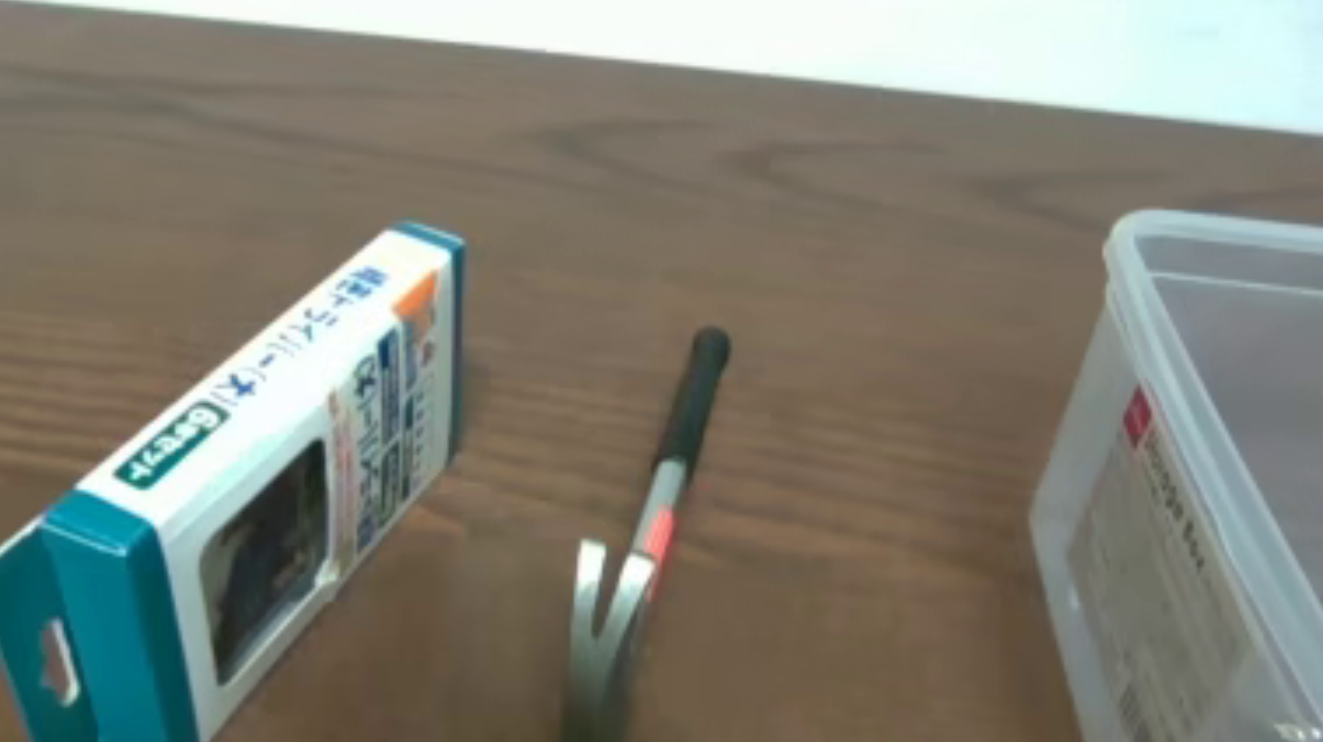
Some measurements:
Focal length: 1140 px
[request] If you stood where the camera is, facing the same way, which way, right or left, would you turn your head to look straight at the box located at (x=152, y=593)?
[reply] left
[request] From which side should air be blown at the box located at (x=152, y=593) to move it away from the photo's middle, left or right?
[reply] right
